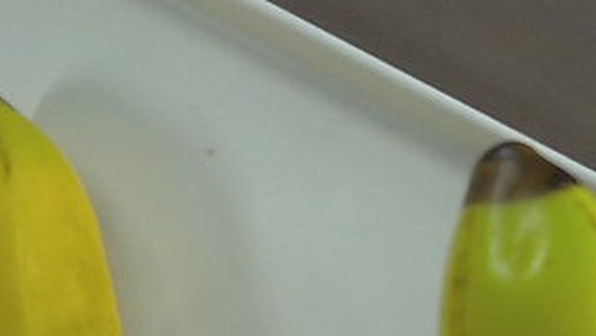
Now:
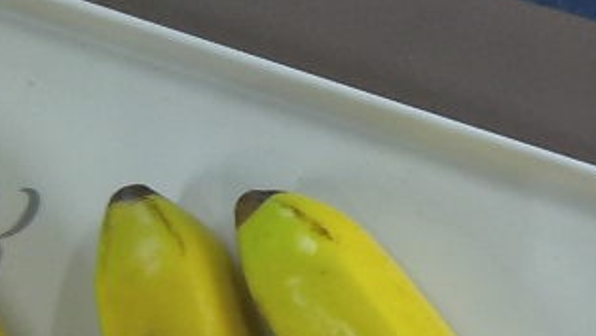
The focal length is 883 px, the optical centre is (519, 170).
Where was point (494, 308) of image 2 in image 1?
[407, 310]
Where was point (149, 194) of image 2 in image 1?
out of view
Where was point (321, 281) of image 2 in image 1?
moved
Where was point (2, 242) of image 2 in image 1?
out of view
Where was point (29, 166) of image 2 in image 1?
out of view
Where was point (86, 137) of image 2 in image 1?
out of view
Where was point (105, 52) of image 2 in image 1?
out of view
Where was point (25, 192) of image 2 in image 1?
out of view
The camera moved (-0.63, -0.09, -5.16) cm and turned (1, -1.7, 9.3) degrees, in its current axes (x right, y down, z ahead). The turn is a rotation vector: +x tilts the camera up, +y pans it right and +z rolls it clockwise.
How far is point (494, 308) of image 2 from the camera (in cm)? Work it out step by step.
In image 1: (407, 310)
Lens distortion: small
Corrected for the turn = (407, 310) rotated by (-1, 1.7, -9.3) degrees = (458, 340)
Disparity in x = 458 − 494 = -36 px
Pixels from centre = 458 − 519 = -61 px
Depth = (focal length × move right − pixels from centre × move ahead) / disparity = (883 × (-0.63) − (-61) × (-5.16)) / (-36) = (-556.29 − 314.76) / (-36) = -871.05 / (-36) = 24.2 cm
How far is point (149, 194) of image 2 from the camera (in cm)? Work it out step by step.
In image 1: out of view, so can't triangulate
Depth by eye ≈ 23.1 cm
